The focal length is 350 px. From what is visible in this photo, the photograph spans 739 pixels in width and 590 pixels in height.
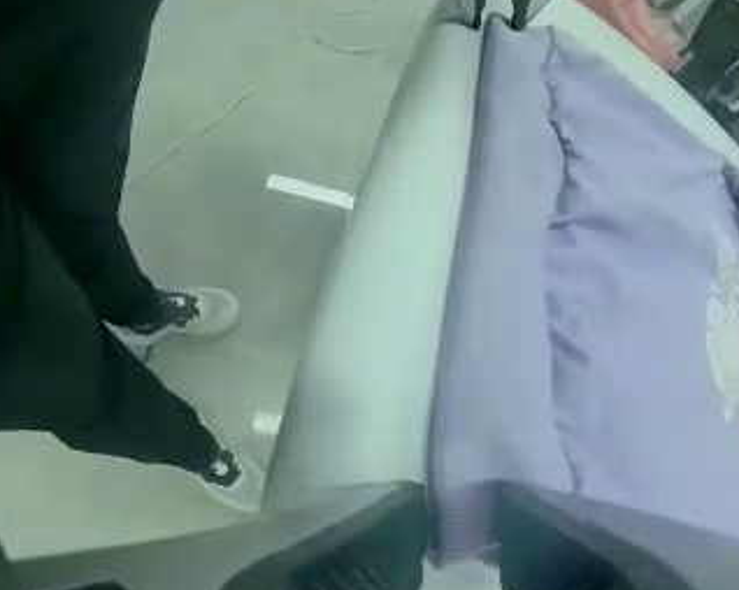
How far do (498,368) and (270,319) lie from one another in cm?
86.1

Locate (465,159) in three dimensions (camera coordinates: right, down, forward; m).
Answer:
(0.042, -0.064, 0.153)

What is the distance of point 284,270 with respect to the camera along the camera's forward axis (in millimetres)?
971

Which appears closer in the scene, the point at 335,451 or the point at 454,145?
the point at 335,451

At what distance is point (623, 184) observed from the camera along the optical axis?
0.183 meters

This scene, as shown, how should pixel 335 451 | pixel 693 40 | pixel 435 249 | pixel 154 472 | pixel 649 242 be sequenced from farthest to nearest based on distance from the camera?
pixel 693 40, pixel 154 472, pixel 649 242, pixel 435 249, pixel 335 451

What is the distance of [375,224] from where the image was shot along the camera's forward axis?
13.7cm

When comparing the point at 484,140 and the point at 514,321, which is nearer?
the point at 514,321

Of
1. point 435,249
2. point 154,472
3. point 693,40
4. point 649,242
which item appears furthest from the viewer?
point 693,40

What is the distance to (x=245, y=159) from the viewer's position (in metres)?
1.059

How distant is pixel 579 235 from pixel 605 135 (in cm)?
9.8

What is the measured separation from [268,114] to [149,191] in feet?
1.452

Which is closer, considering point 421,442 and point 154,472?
point 421,442

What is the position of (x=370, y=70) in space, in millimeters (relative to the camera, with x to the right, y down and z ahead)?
(-31, -899, 1310)

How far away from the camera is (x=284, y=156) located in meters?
1.088

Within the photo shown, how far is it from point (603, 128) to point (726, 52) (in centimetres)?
206.9

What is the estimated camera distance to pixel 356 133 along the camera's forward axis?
46.27 inches

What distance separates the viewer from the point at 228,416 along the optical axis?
2.707ft

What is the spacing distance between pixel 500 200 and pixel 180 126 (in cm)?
123.4

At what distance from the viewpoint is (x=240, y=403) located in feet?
2.764

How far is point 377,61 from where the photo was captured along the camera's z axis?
4.401 ft

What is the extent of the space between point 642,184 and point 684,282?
0.247ft

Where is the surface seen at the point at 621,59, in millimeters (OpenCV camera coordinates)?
(275, -288, 298)
